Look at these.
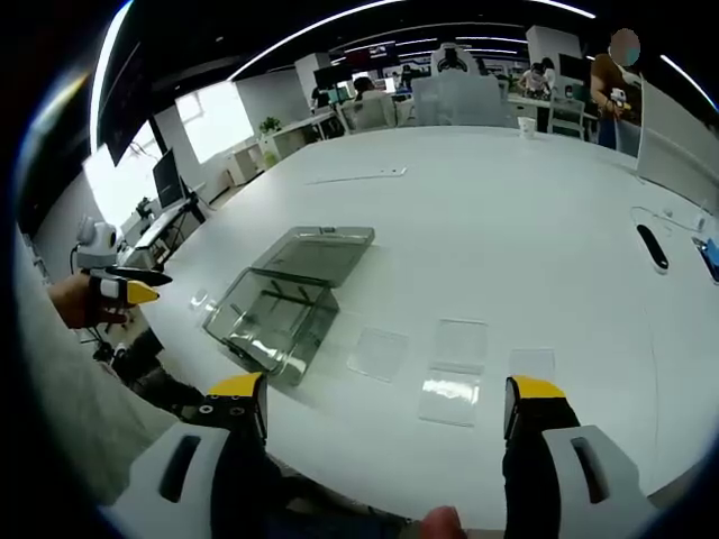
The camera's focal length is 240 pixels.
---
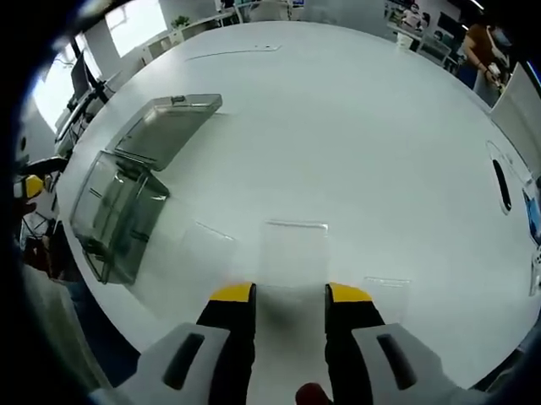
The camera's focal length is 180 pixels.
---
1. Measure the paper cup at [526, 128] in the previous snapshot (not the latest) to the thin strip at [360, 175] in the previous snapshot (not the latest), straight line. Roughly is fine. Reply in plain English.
Best guess: 66 cm.
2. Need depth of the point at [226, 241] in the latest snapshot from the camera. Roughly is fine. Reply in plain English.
About 14 cm.
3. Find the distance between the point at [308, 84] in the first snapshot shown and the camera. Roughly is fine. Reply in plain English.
That's 452 cm.
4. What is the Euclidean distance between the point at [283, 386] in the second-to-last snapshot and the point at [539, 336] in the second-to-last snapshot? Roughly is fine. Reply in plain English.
About 28 cm apart.
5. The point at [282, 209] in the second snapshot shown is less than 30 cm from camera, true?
yes
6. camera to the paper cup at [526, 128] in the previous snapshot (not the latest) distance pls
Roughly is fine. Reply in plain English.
Approximately 63 cm.
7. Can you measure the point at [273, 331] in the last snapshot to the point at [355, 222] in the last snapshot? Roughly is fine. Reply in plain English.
It's about 11 cm.
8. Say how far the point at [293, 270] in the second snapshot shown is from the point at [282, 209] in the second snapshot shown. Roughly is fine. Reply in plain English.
Roughly 5 cm in a straight line.
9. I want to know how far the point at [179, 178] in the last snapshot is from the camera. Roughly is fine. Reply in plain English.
It's about 16 cm away.
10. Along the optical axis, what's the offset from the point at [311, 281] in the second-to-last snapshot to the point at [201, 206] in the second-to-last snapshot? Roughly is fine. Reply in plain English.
62 cm more distance.
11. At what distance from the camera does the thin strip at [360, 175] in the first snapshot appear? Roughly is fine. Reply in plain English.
Approximately 59 cm.
